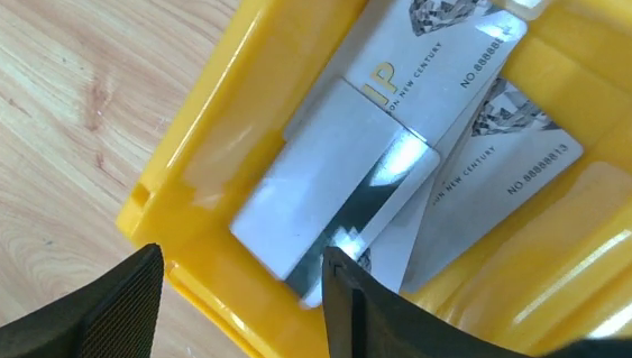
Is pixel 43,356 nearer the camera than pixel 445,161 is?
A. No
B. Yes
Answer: B. Yes
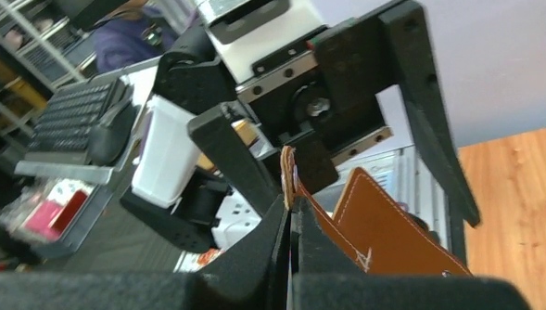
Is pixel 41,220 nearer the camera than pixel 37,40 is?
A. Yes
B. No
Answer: A. Yes
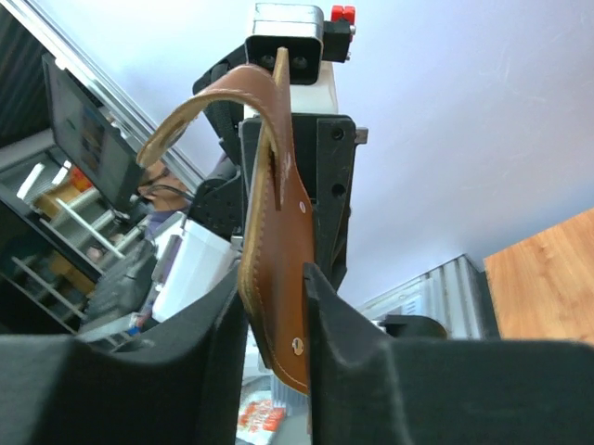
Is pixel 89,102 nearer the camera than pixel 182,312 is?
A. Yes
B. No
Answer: B. No
